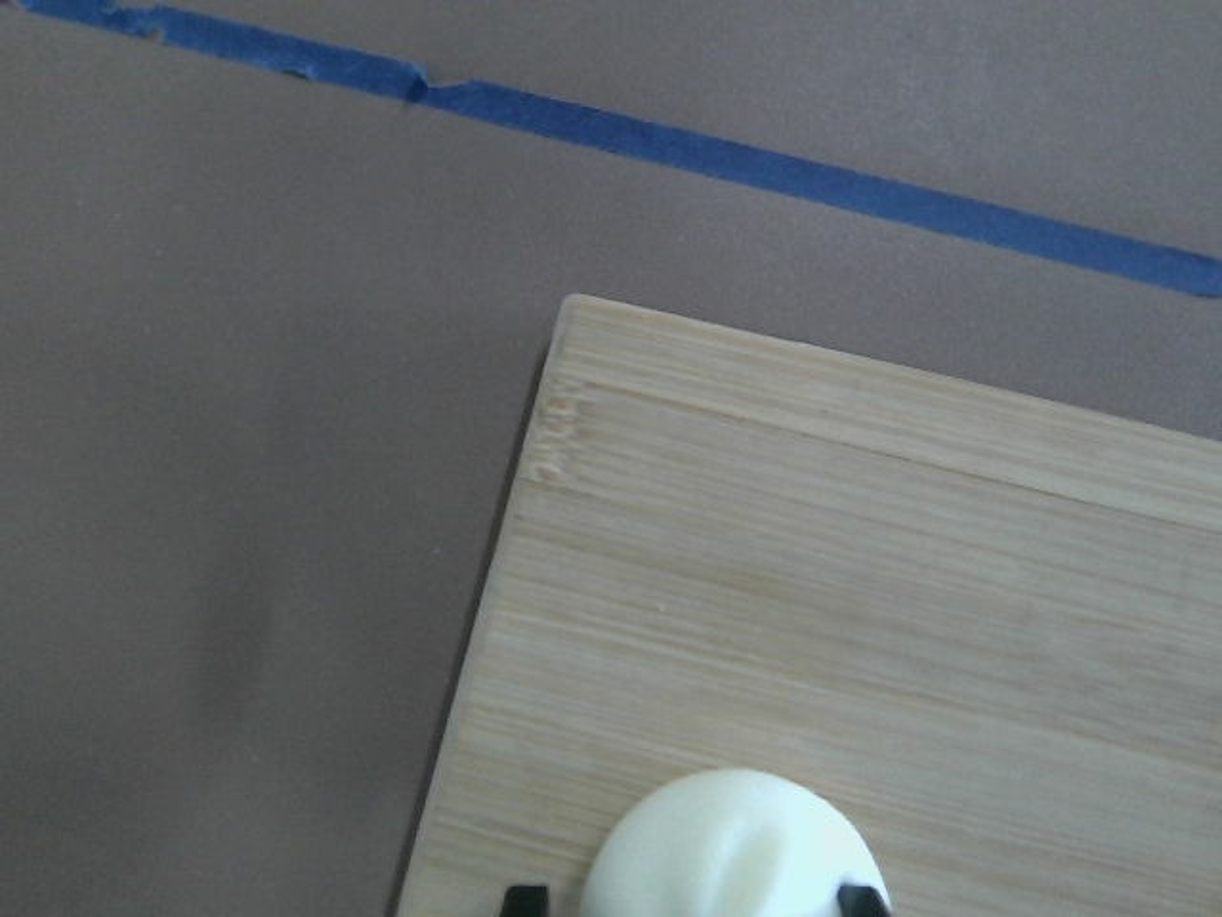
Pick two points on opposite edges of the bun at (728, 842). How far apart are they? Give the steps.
True span ~ 4.7 cm
Opposite edges: (606, 842), (863, 842)
Span in the image = 863 - 606 = 257 px
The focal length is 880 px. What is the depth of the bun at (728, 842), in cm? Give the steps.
Depth = focal length * true span / span in the image = 880 * 4.7 / 257 = 16.1 cm
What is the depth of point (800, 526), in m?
0.180
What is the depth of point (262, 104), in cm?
21.2
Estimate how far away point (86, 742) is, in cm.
18.7
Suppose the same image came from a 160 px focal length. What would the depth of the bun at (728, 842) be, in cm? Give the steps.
Depth = focal length * true span / span in the image = 160 * 4.7 / 257 = 2.9 cm
